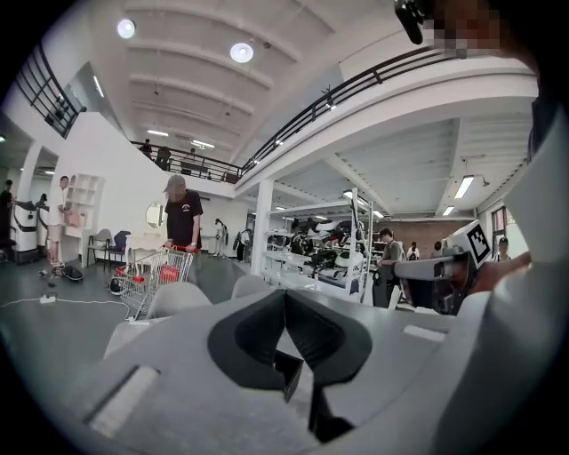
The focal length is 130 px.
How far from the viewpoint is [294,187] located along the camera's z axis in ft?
13.734

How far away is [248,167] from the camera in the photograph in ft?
16.618

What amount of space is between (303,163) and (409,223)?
233.63 inches

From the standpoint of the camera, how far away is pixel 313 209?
2013mm

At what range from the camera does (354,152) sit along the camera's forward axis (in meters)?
2.091

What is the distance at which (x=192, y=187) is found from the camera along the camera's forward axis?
166.09 inches

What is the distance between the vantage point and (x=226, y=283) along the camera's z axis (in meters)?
2.715

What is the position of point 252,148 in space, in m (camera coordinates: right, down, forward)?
(-1.707, -3.997, 6.305)

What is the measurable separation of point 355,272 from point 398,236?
567.5 centimetres

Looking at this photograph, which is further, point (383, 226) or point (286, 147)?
point (383, 226)

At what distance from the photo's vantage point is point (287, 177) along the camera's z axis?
11.596 ft

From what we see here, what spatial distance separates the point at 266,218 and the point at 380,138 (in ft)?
8.731

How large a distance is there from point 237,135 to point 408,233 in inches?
393.29

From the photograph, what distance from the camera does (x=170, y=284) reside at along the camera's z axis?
2.009 ft

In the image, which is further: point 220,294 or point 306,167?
point 306,167

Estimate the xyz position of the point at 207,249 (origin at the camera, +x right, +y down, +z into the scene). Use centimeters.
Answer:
(-342.9, 105.3, 542.2)

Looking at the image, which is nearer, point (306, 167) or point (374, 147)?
point (374, 147)
